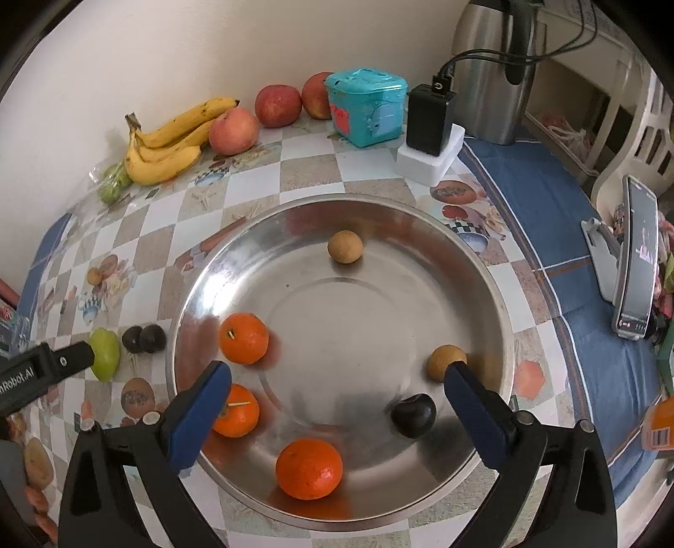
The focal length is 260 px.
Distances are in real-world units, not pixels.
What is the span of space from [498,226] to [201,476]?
1.107 feet

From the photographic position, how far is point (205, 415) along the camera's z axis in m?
0.077

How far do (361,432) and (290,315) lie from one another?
0.100m

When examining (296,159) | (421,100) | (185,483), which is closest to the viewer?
(185,483)

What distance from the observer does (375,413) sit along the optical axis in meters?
0.155

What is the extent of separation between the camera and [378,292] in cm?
19.3

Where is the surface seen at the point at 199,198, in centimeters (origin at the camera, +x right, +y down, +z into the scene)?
(-16.7, -11.2, 27.1)

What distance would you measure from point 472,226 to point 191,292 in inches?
9.75

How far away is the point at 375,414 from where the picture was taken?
15.5cm

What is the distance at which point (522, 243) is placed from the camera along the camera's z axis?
19.9cm

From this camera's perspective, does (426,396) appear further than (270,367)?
No

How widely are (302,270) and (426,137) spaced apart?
17.3cm

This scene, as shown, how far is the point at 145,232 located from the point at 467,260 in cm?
35.6

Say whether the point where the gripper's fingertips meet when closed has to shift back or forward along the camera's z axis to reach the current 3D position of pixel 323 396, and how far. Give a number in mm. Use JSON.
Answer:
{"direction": "forward", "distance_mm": 35}

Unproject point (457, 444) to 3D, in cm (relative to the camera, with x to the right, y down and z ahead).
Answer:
(7.3, 9.3, 12.2)

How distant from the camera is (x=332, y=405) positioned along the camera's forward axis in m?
0.160

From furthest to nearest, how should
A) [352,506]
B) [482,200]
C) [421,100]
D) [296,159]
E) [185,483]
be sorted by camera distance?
[296,159] → [482,200] → [421,100] → [185,483] → [352,506]

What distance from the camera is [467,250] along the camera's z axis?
16.4 centimetres

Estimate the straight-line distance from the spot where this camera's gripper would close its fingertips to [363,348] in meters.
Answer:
0.050

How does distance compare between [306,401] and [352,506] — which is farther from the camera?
[306,401]

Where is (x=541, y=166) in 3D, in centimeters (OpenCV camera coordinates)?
(29.9, -18.0, 25.5)

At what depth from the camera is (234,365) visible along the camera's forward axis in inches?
7.00

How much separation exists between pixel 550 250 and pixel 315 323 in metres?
0.241

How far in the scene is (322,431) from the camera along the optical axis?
15.3cm

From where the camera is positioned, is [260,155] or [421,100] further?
[260,155]

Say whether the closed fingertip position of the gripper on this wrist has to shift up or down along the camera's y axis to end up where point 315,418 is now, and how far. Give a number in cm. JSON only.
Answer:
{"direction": "down", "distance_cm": 4.9}

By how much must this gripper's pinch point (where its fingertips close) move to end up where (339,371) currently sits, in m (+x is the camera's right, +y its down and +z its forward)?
(0.002, 0.019, 0.041)
